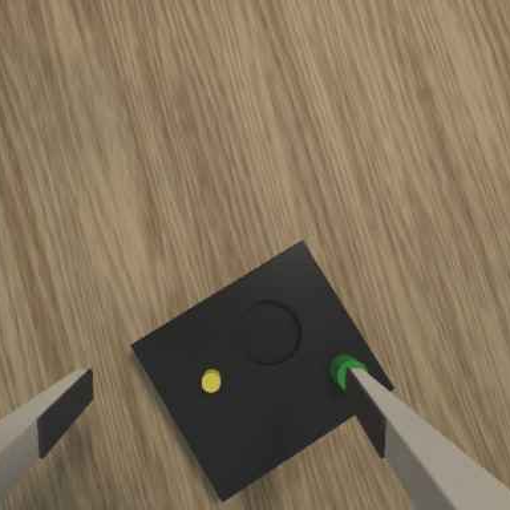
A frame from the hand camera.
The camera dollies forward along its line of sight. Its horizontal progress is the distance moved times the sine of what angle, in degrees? Around 6°.
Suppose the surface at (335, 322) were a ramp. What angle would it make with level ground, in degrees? Around 0°.
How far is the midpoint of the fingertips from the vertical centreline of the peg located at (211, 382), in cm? Around 1.9cm.
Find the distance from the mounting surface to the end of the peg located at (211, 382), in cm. Around 0.9cm.
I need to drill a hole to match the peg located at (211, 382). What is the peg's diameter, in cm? Around 1.2cm.
